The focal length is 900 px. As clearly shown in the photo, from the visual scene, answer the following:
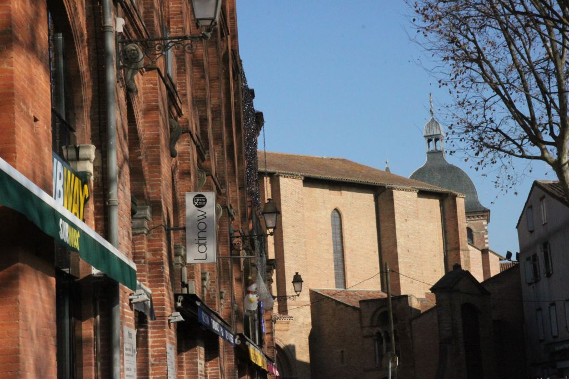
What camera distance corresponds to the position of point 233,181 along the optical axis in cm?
2670

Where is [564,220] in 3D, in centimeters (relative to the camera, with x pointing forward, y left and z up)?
(3838, -1197, -134)

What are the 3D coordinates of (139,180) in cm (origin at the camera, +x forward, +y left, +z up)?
(1251, 202, 13)

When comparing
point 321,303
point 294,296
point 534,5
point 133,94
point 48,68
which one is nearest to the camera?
point 48,68

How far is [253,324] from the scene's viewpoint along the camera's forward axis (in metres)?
29.5

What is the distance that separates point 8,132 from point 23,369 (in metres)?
1.74

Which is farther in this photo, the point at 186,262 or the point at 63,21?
the point at 186,262

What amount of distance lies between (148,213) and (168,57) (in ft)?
12.9

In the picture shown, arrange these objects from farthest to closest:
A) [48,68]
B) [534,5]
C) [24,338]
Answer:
[534,5] > [48,68] > [24,338]

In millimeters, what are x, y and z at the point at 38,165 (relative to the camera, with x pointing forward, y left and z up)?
(7160, 1964, 188)

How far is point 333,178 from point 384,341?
34.9 feet

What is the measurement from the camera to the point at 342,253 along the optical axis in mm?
55188

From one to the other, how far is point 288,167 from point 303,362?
11949mm

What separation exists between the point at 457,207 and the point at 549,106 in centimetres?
4433

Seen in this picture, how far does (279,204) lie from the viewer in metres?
51.0

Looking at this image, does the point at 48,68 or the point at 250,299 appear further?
the point at 250,299

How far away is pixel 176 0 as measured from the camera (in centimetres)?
1684

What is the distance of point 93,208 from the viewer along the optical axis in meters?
10.0

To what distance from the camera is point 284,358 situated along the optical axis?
49.0 m

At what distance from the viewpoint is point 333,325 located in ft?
167

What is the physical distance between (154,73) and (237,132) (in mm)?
16825

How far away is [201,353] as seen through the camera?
16188mm

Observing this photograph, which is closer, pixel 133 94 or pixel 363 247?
pixel 133 94
